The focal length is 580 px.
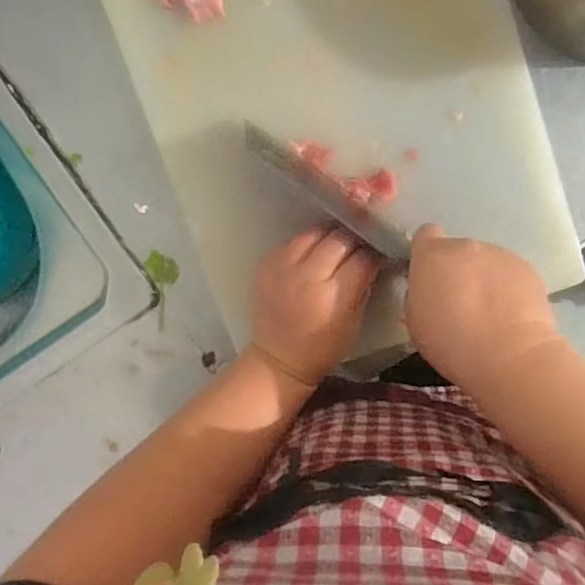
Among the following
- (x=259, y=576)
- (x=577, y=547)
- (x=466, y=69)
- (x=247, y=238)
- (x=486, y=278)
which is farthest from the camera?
(x=247, y=238)

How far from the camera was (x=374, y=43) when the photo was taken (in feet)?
1.37

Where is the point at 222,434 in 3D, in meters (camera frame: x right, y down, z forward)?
(-0.043, 0.087, 0.365)

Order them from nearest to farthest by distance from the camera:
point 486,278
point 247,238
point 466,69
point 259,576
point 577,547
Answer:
point 259,576 < point 577,547 < point 486,278 < point 466,69 < point 247,238

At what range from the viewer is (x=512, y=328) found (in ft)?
1.04

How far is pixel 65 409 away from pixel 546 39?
483 mm

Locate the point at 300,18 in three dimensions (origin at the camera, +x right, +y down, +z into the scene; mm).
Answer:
(6, -199, 418)

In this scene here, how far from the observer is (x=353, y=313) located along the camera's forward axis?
394 mm

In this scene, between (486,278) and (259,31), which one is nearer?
(486,278)

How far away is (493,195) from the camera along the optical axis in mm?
433

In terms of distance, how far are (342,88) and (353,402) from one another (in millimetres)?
231

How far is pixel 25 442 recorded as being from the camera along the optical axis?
51.9cm

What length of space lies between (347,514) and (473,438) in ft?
0.53

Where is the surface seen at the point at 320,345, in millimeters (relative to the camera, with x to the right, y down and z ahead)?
(19, 35, 393)

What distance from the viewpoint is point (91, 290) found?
1.600 ft

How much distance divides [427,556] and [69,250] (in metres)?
0.38

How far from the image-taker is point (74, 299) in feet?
1.61

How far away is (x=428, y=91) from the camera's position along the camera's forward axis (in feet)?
1.38

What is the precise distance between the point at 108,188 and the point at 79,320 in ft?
0.37

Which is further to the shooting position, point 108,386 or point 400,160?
point 108,386

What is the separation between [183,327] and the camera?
488 mm

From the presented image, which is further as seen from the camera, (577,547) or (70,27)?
(70,27)

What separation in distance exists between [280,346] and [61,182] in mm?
223
